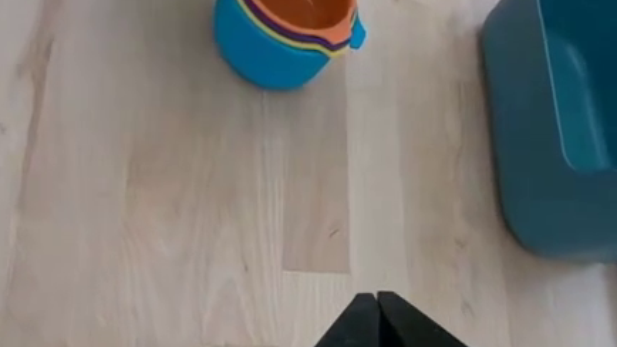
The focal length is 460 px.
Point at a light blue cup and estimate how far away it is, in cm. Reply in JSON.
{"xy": [276, 66], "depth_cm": 27.6}
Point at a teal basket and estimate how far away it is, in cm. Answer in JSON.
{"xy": [602, 80], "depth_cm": 47.8}
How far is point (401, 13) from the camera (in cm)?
39.0
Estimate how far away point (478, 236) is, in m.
0.365
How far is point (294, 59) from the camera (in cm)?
26.9
